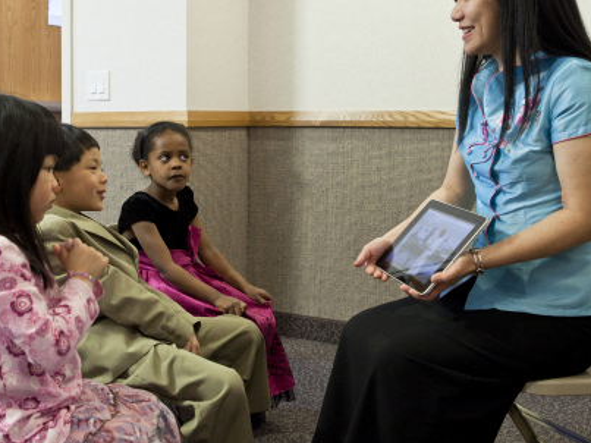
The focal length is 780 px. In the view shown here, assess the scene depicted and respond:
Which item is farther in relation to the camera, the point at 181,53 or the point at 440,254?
the point at 181,53

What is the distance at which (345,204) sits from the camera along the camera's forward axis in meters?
3.11

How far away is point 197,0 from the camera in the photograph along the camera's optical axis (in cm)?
293

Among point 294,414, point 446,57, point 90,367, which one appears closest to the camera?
point 90,367

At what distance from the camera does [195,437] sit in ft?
5.50

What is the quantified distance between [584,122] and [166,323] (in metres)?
0.99

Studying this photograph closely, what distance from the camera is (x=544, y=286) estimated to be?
4.85 feet

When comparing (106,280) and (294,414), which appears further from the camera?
(294,414)

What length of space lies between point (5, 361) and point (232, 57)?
218 centimetres

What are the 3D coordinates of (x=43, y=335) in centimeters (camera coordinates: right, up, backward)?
(-37, -17, -114)

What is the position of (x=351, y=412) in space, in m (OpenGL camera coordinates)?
(0.11, -0.37, -1.53)

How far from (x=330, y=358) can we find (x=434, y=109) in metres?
1.01

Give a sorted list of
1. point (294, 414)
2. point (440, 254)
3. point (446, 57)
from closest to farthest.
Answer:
point (440, 254), point (294, 414), point (446, 57)

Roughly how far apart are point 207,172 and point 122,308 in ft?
4.41

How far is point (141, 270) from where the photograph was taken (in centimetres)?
229

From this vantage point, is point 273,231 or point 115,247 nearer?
point 115,247

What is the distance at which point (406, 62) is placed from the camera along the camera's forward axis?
2.95m

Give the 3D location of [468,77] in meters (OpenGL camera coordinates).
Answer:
(0.37, 0.31, -1.68)

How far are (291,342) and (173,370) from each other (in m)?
1.53

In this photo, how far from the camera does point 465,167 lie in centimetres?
177

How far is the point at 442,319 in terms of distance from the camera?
1.50 metres

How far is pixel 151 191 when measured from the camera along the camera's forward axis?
7.90 feet

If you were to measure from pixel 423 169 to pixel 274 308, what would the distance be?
89 cm
